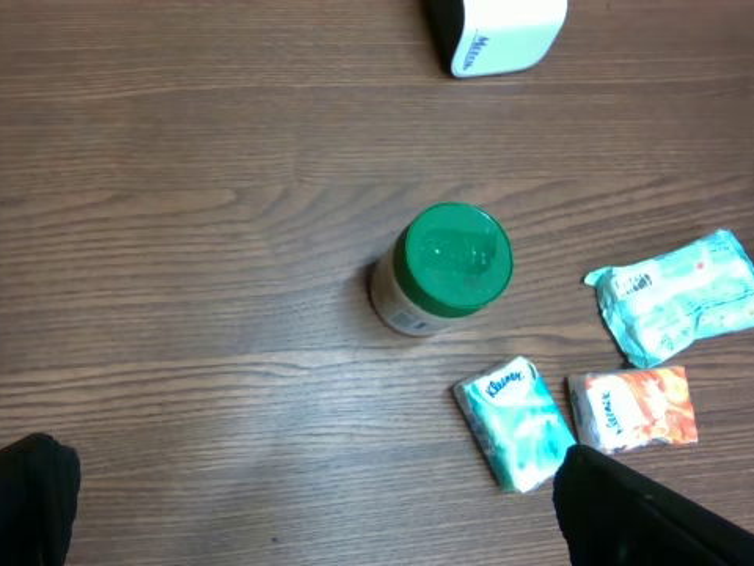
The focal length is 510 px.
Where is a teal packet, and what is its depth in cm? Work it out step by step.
Pixel: (691, 296)
Endpoints: (666, 253), (699, 338)
Span in pixels = √((699 - 666)² + (338 - 253)²) = 91 px
Physical span ≈ 6.6 cm
Depth = focal length × physical span / span in pixels = 510 × 6.6 / 91 = 37.0 cm
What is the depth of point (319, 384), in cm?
34.5
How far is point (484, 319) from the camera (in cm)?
37.3
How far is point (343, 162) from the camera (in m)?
0.395
